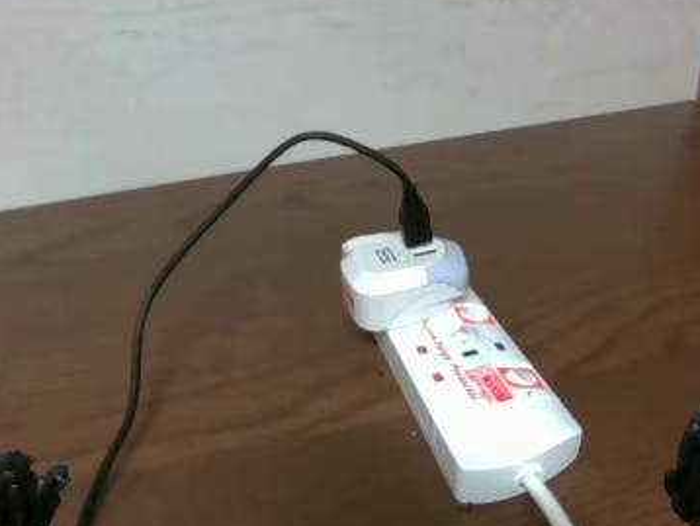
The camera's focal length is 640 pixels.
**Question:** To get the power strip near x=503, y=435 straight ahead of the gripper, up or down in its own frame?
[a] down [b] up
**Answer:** a

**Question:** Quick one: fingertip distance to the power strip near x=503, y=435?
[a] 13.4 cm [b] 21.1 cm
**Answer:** b

